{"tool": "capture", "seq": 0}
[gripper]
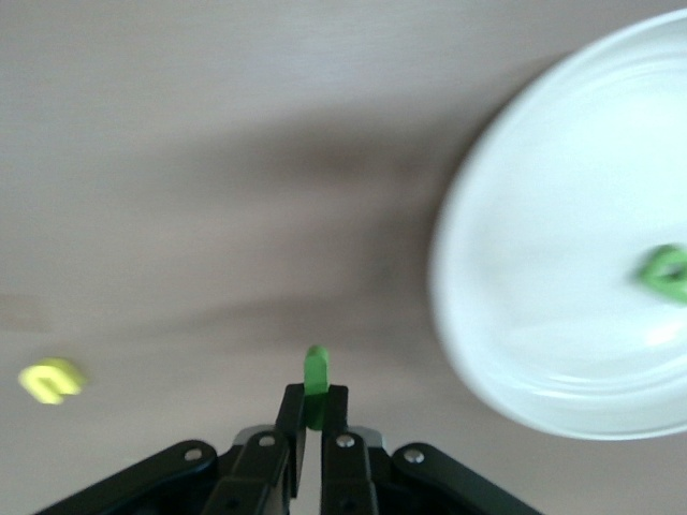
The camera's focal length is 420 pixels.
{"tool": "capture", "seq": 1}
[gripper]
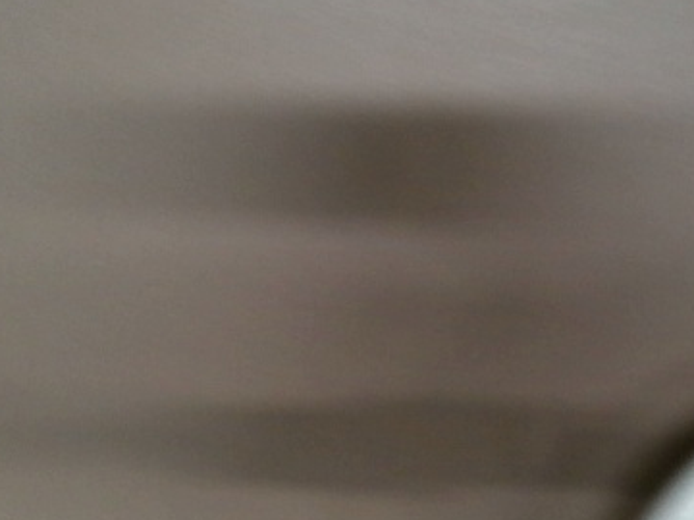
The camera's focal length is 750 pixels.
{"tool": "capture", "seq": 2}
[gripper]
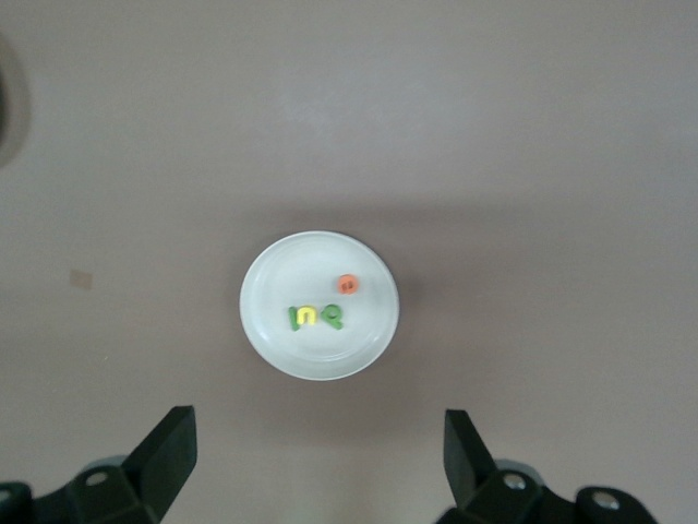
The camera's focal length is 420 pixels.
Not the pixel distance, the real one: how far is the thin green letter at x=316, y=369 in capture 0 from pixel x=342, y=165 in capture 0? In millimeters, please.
94 millimetres.
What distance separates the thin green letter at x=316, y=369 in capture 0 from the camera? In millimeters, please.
150 millimetres.
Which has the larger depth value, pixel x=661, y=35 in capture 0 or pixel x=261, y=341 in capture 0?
Pixel x=261, y=341 in capture 0.
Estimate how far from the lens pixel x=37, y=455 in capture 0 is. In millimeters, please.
266 millimetres.
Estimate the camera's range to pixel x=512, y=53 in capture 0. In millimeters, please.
173 millimetres.
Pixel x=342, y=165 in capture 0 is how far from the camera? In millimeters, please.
193 millimetres.
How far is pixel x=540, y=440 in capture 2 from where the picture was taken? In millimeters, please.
587 millimetres.
